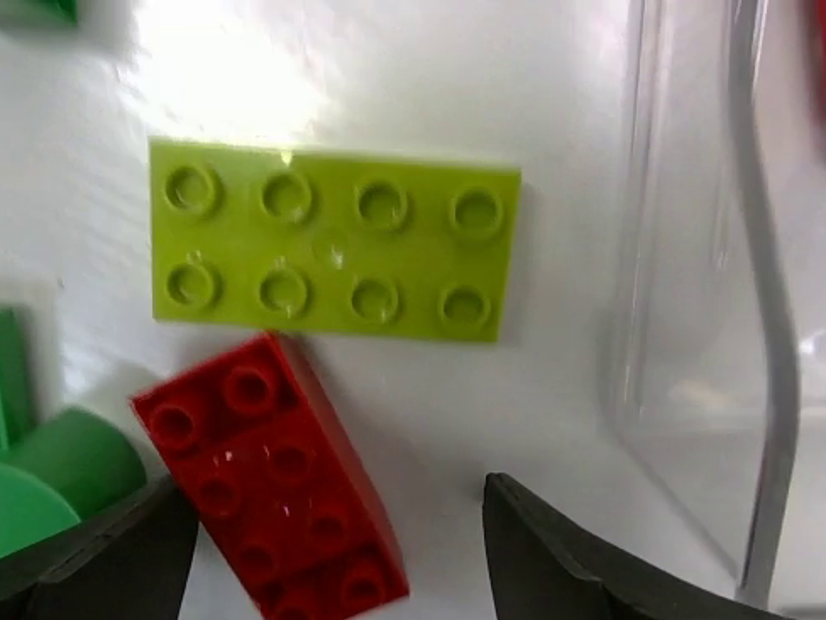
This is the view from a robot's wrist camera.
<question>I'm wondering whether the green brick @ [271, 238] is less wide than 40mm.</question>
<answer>Yes.</answer>
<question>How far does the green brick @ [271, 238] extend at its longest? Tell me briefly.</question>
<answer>About 62mm, I think.</answer>
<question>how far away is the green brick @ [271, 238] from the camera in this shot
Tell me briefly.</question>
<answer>Roughly 116mm.</answer>
